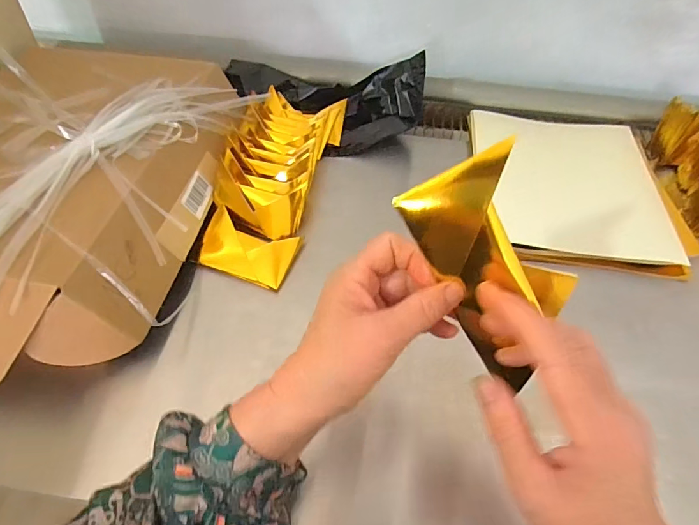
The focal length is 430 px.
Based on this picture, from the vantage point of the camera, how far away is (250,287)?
1.451 ft

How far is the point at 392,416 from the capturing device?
0.48 metres

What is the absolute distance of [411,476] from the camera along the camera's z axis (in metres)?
0.47

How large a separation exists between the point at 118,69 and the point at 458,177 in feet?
1.58

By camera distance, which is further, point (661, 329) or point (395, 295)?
point (661, 329)

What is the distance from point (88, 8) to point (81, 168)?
1.345 ft

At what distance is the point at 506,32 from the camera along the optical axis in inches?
23.84

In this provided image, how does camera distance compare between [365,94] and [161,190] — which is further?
[365,94]

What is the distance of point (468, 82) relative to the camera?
64.4cm

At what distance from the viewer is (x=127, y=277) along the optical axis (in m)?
0.38

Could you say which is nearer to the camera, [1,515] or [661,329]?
[661,329]

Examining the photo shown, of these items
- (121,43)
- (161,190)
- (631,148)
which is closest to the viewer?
(161,190)

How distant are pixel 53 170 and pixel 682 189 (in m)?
0.71

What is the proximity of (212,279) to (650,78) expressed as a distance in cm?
63.8

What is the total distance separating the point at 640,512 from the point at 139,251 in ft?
1.31

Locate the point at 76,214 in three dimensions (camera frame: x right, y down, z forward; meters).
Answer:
(-0.232, -0.041, 0.360)

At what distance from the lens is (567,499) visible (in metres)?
0.20

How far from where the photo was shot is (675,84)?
0.60 meters

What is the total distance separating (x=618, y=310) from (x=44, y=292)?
522 millimetres

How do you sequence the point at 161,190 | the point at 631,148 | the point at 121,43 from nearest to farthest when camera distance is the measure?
the point at 161,190 < the point at 631,148 < the point at 121,43

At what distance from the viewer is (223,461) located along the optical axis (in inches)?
9.73

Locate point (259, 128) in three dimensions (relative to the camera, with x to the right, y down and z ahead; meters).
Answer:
(-0.113, -0.169, 0.539)

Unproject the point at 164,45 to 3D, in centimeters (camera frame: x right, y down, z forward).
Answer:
(-28.5, -33.4, 65.8)
